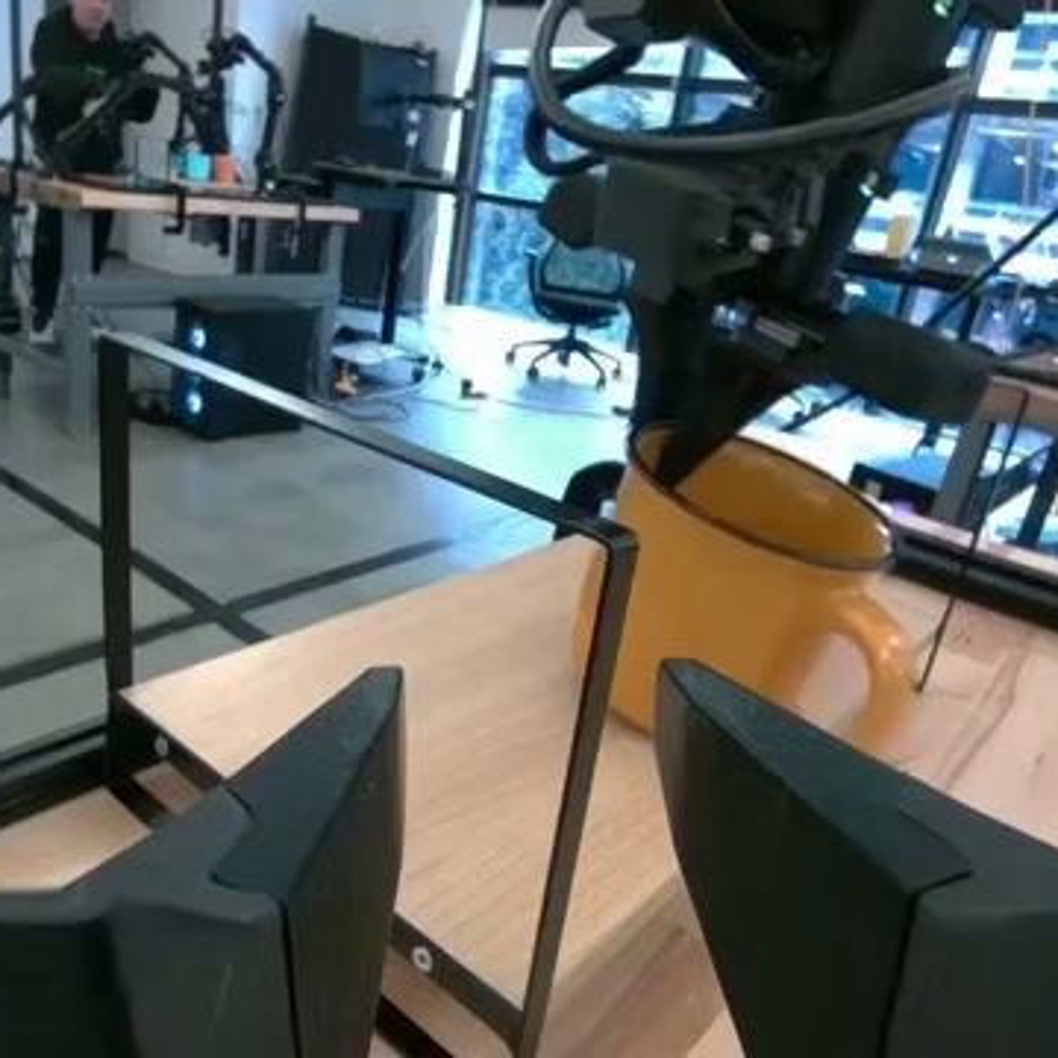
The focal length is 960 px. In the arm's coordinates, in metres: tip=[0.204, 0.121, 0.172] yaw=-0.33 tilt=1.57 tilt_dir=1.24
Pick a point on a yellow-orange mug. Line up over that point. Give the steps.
Yellow-orange mug: pixel (753, 589)
Where the gripper would land: below the image
Gap right in the image: about 0.114 m
Gap up in the image: about 0.218 m
Image right, in the arm's axes = (cos(yaw), sin(yaw)) = (cos(-0.33), sin(-0.33)) = (0.946, -0.324)
Image up, in the arm's axes = (-sin(yaw), cos(yaw)) = (0.324, 0.946)
Move = gap right * image right + gap up * image up = 0.114 * (0.946, -0.324) + 0.218 * (0.324, 0.946) = (0.178, 0.169) m
Target = tip + move = (0.204, 0.121) + (0.178, 0.169) = (0.382, 0.290) m
Distance to move = sqrt(0.178^2 + 0.169^2) = 0.245 m
Lined up before moving (within 0.02 m)? 0.245 >= 0.02, so no
